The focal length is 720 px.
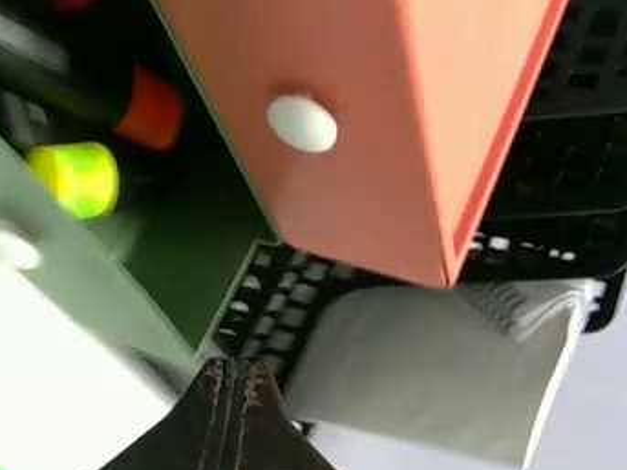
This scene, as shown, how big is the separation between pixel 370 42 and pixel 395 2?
0.048 feet

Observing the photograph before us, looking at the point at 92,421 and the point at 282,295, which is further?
the point at 282,295

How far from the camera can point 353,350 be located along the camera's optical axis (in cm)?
51.0

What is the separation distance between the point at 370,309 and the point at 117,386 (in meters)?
0.187

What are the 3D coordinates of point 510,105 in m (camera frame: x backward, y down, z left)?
(-0.298, -0.051, -0.079)

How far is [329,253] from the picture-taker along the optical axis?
0.949 feet

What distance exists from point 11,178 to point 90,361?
276 mm

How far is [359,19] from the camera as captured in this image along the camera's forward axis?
0.574 ft

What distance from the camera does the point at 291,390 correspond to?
0.515 metres

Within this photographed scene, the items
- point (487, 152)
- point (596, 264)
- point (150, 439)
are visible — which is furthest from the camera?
point (596, 264)

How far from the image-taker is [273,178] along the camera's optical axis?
10.03 inches

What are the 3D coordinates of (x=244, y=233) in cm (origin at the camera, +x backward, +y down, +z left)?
(-30.9, 0.0, 3.0)

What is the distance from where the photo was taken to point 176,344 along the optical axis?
26.1cm

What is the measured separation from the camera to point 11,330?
14.59 inches

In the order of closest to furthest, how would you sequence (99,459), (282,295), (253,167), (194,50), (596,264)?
(194,50), (253,167), (99,459), (596,264), (282,295)

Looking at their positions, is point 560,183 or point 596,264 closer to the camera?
point 560,183

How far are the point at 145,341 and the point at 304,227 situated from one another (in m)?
0.075

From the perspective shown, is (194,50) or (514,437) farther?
(514,437)

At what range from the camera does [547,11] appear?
321 mm

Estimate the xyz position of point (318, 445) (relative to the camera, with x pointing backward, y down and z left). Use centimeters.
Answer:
(-84.4, 25.2, -0.6)

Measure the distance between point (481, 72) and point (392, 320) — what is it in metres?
0.288

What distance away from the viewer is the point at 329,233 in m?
0.274

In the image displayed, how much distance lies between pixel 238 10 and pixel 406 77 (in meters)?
0.046
